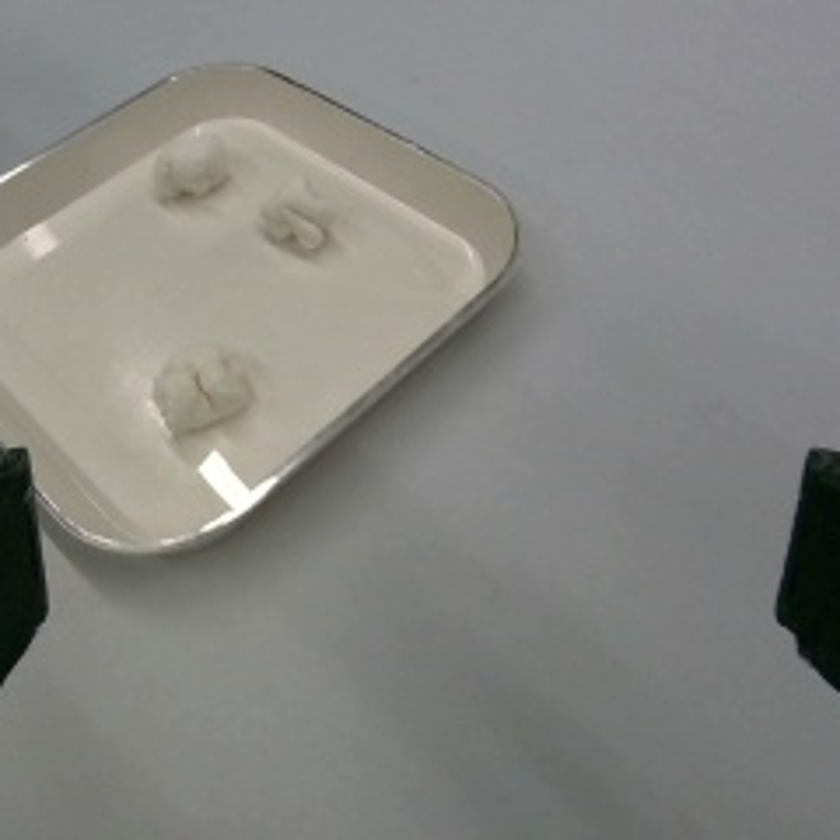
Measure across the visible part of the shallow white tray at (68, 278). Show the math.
Real size: about 14.9 cm
Edge pixels: (0, 442), (372, 123)
Apparent size = sqrt((372 - 0)^2 + (442 - 123)^2) = 490 px
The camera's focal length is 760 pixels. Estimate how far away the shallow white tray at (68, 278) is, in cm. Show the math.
Distance = focal length * real size / apparent size = 760 * 14.9 / 490 = 23.1 cm
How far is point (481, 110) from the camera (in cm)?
27.3
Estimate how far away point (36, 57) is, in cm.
32.1
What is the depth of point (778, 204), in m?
0.233
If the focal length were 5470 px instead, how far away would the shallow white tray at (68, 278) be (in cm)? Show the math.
Distance = focal length * real size / apparent size = 5470 * 14.9 / 490 = 166.3 cm
